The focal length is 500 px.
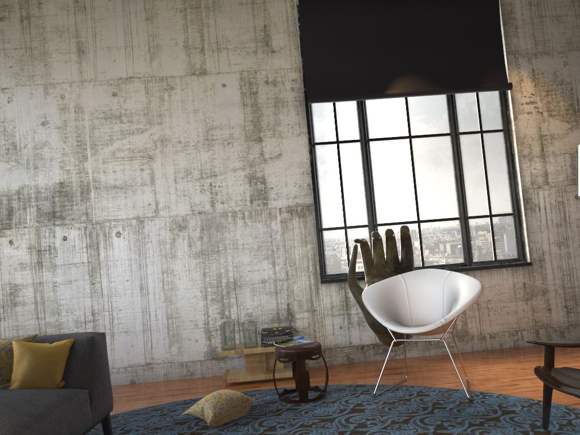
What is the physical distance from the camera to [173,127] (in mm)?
5873

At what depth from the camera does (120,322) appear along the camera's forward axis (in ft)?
18.7

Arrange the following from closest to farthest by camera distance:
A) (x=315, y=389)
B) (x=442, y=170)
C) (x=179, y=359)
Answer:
(x=315, y=389) → (x=179, y=359) → (x=442, y=170)

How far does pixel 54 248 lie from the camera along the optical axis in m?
5.71

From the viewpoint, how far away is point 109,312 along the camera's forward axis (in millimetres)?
5692

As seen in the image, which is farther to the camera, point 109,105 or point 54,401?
point 109,105

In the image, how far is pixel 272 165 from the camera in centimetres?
590

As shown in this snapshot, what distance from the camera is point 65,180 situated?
5774 millimetres

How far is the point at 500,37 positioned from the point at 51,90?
5.39 metres

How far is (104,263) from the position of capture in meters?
5.73

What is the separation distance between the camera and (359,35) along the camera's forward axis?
604 cm

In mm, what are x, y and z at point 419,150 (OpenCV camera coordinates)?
(1581, -1013, 6105)

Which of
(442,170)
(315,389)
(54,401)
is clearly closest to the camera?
(54,401)

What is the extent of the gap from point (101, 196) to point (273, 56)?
260cm

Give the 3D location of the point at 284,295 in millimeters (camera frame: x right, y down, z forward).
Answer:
(-62, 719, 5799)

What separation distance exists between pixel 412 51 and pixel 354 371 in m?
3.81

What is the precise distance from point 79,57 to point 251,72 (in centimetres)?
202

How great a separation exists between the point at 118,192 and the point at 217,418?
10.1 feet

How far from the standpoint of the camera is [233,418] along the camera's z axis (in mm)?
3945

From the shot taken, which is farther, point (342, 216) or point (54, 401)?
point (342, 216)

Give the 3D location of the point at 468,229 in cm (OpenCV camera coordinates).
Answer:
(215, -6, 605)

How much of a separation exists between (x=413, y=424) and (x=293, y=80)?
411 centimetres
